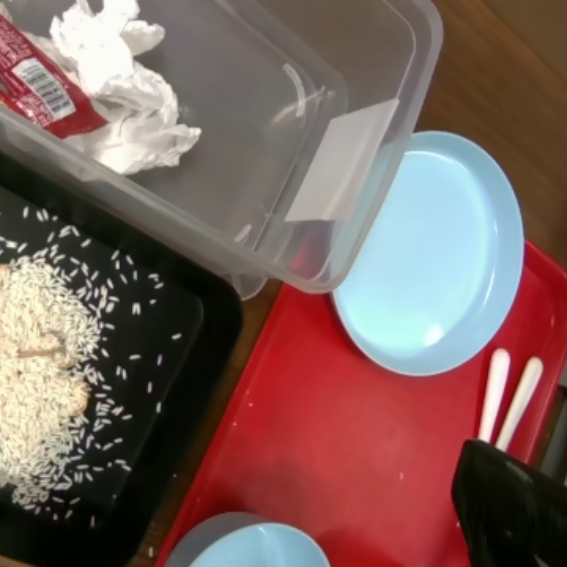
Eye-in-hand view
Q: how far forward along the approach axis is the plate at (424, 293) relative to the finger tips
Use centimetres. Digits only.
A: 29.7
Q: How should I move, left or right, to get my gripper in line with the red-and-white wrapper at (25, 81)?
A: left
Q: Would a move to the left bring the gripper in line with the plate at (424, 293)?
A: no
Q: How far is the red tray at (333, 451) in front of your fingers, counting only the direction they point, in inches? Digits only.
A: 8.7
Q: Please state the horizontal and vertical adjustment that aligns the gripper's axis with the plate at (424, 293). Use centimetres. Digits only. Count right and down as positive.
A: 17.3, 11.5
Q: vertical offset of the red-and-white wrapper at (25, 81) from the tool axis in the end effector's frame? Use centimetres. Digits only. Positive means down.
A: -5.3
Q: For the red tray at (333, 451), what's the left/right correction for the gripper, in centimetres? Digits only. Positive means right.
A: 9.3
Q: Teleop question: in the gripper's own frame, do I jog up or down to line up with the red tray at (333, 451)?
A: down
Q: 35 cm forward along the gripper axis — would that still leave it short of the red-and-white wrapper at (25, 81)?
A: no
